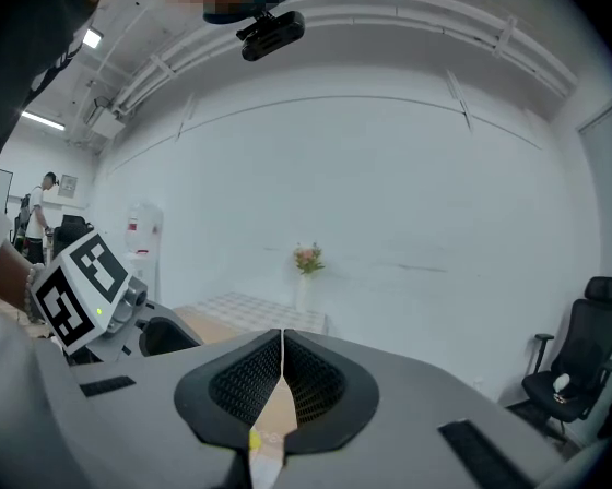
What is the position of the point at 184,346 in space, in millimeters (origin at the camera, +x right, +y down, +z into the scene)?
(-153, 132, 157)

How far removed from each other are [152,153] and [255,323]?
6.961ft

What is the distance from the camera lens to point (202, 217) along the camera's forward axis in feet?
3.276

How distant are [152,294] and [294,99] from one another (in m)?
1.891

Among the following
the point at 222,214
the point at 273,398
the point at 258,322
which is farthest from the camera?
the point at 222,214

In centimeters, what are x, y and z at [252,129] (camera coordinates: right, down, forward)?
(-34.5, -79.4, 96.1)

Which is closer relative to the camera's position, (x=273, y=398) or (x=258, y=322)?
(x=273, y=398)

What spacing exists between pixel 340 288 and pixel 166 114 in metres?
2.626

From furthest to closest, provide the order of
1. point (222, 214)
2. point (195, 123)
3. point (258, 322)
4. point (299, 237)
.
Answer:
point (195, 123) → point (222, 214) → point (299, 237) → point (258, 322)

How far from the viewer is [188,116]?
1.154m

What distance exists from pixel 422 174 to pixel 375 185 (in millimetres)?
261

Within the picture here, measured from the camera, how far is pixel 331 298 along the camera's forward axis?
2.636 feet

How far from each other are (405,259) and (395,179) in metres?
0.396

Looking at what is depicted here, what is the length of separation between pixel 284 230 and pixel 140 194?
5.791ft

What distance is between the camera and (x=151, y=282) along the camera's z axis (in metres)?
1.029

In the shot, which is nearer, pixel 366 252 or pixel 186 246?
pixel 366 252

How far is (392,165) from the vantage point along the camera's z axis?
0.771 m

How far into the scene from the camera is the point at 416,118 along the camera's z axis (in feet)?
2.442

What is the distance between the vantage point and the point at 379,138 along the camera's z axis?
2.597ft

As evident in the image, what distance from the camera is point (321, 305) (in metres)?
0.812

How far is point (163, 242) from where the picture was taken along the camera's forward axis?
3.568 feet

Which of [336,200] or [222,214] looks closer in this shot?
[336,200]

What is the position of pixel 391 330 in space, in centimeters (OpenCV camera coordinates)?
(42.8, 41.6, 72.1)
